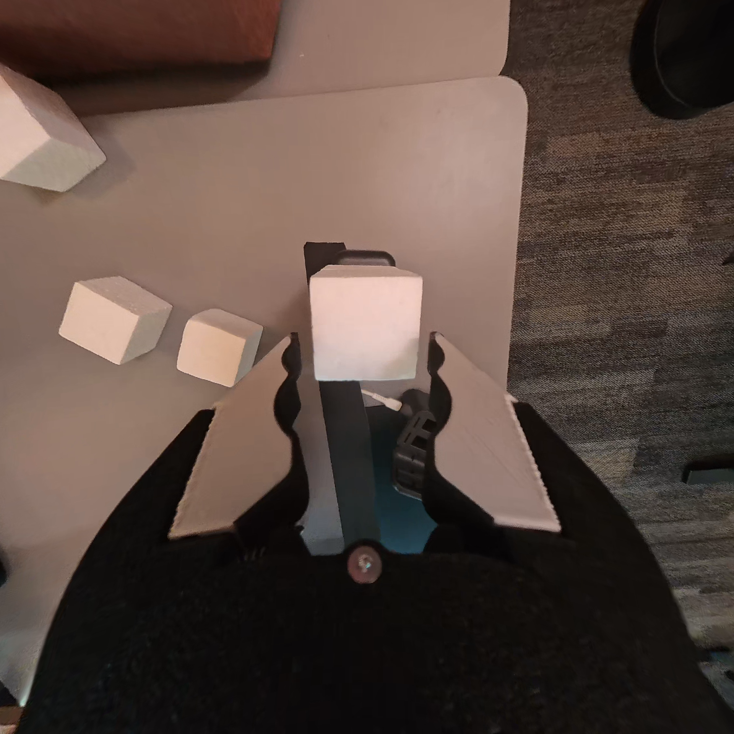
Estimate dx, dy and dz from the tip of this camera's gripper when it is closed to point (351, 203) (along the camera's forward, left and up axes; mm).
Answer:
(110, 12, 125)

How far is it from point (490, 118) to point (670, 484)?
1.811 m

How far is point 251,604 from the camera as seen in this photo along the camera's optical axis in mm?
47

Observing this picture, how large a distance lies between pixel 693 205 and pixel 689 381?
639 mm

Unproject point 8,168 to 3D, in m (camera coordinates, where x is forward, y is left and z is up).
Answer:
(0.206, 0.239, 0.133)

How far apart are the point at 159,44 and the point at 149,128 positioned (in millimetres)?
53

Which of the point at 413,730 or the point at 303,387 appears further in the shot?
the point at 303,387

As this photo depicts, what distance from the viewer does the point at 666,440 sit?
1.280 meters

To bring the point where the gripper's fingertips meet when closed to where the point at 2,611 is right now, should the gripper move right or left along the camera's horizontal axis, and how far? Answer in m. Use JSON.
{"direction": "left", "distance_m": 0.503}

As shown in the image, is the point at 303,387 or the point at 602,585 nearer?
the point at 602,585

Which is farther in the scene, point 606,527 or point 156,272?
point 156,272

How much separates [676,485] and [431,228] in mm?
1820

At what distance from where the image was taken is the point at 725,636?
5.639 ft

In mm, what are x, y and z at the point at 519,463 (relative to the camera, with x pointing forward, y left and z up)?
(74, -37, -23)

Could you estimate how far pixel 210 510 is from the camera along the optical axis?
0.064 metres

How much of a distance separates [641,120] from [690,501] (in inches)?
61.53

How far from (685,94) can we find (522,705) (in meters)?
1.374

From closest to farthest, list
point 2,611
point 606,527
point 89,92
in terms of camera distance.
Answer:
point 606,527 < point 89,92 < point 2,611

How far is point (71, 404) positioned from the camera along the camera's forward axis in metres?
0.321

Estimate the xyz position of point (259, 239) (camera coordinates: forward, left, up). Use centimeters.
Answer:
(27.1, 9.5, 11.2)

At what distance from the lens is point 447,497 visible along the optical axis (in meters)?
0.069

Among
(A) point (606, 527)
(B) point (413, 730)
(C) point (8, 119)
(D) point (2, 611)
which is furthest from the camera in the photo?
(D) point (2, 611)

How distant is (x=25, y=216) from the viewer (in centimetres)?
26.0

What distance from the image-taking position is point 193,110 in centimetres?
23.8

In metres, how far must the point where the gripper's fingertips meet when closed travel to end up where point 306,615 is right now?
0.119

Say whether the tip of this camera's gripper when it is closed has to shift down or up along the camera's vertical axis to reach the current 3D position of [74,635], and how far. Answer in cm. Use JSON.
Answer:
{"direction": "down", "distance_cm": 5.5}

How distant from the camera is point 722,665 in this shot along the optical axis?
1798 mm
